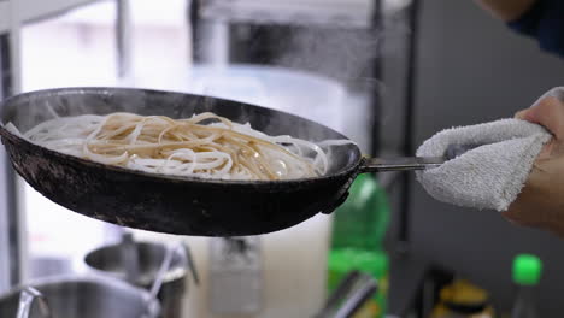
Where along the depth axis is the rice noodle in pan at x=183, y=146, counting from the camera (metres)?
The camera is 0.946 m from the rice noodle in pan at x=183, y=146.
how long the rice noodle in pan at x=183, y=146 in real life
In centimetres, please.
It measures roughly 27.5 cm.
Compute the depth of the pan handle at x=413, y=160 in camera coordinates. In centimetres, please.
About 91.6 cm from the camera.
